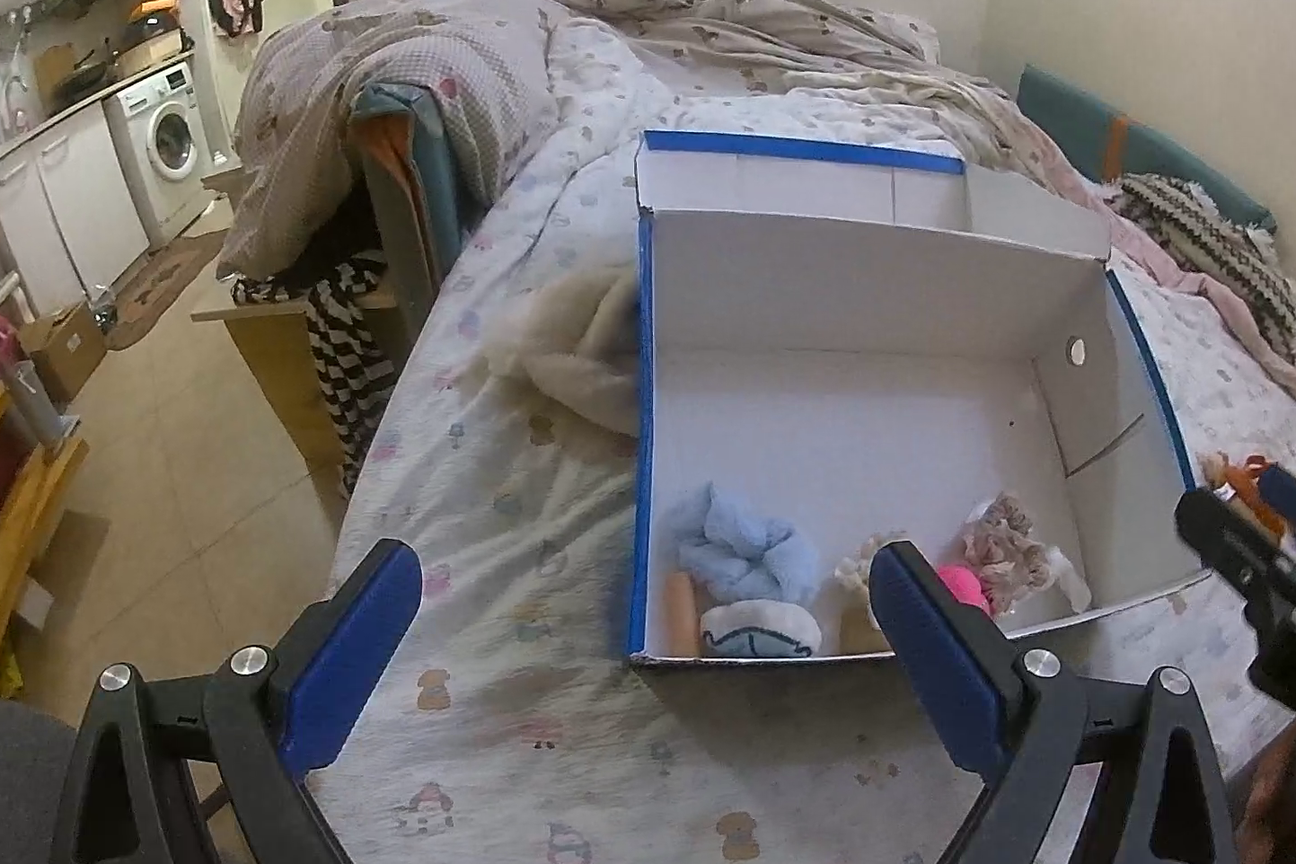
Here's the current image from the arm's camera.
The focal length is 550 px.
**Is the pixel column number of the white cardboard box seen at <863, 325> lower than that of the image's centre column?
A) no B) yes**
A

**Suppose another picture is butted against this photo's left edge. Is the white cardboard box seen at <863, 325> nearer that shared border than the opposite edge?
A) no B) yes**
A

